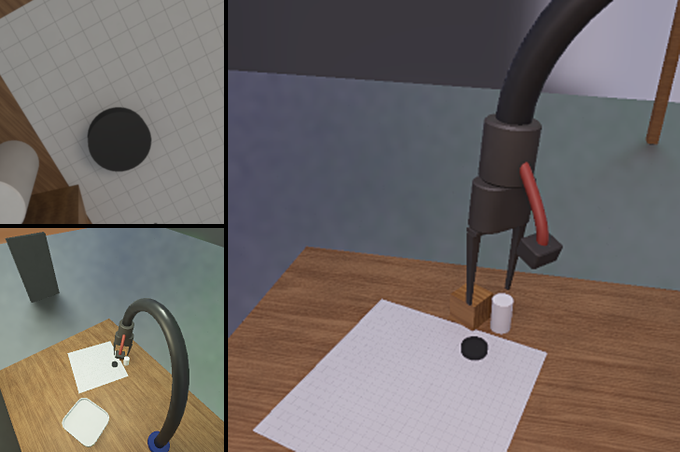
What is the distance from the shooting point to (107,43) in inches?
7.08

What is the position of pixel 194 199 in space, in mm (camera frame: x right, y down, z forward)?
(56, 59, 215)

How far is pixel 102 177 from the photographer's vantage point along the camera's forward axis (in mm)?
203

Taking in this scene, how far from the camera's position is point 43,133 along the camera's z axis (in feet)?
0.626

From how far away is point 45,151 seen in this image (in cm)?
19.5

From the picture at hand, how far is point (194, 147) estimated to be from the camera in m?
0.204

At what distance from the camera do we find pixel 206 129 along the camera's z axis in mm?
201

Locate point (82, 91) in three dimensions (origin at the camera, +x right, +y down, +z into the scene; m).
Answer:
(-0.018, -0.012, 0.186)

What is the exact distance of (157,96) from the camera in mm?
192

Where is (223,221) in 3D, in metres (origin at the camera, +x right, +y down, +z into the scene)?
(0.077, 0.076, 0.222)

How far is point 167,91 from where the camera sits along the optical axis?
0.192 metres

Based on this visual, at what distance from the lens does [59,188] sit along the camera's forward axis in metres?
0.202
